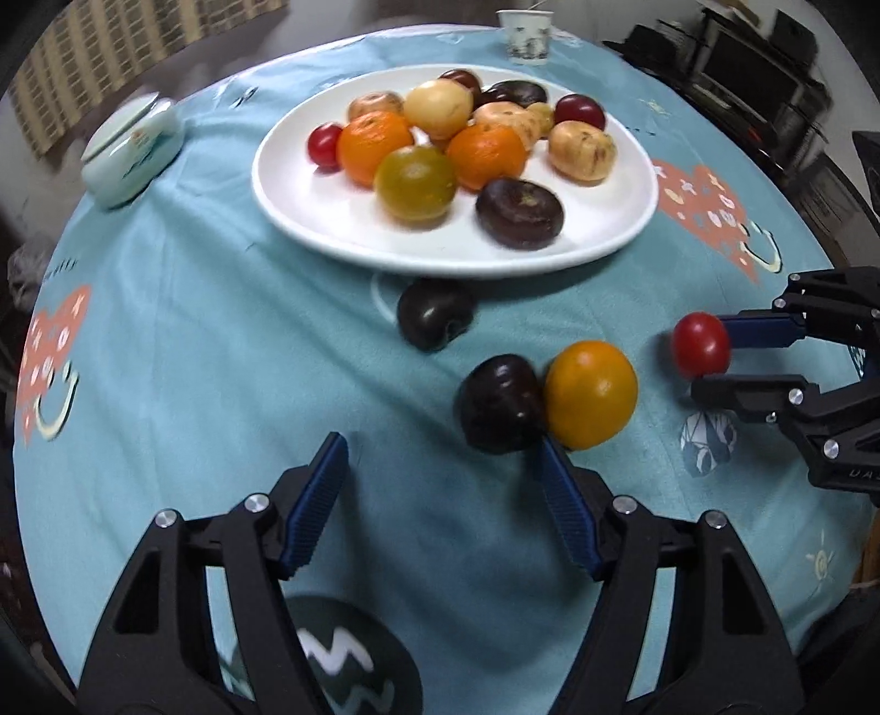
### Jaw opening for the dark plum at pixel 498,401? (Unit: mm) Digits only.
33

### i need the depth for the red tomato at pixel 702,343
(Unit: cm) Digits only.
10.9

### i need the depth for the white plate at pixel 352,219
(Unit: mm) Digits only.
167

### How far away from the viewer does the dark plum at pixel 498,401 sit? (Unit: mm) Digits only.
112

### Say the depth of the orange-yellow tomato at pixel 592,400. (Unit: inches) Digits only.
4.3

